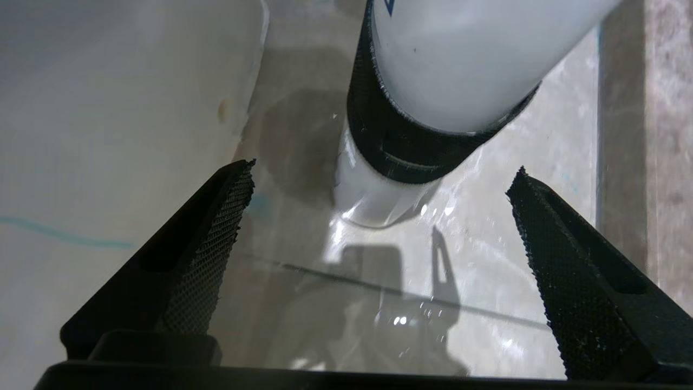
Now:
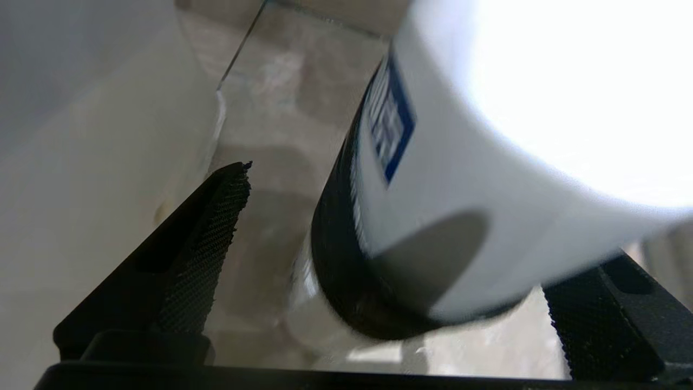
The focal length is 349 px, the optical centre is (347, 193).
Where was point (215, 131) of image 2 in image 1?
[261, 37]
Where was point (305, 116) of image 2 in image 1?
[344, 15]
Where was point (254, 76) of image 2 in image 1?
out of view
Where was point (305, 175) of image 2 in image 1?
[346, 73]
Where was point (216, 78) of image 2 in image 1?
out of view
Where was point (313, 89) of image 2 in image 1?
out of view
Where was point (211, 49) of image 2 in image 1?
out of view
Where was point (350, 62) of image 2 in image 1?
out of view
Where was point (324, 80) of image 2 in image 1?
out of view
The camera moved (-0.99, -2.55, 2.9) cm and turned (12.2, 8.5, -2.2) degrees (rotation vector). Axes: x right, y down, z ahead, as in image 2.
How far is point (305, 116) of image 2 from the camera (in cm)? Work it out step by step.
Same point in image 1: (344, 15)
Lens distortion: small
With the camera's turn undone = (344, 15) rotated by (-12.2, -8.5, 2.2) degrees = (299, 98)
Shift in y = 98 - 116 = -18 px
Pixels from centre = 98 - 193 = -95 px
Depth = (focal length × move down - pixels from centre × move ahead) / shift = (349 × (-2.55) - (-95) × 2.9) / (-18) = (-889.95 - (-275.5)) / (-18) = -614.45 / (-18) = 34.1 cm
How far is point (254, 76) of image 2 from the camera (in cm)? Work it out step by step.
Same point in image 1: out of view, so can't triangulate
Depth by eye ≈ 33.9 cm
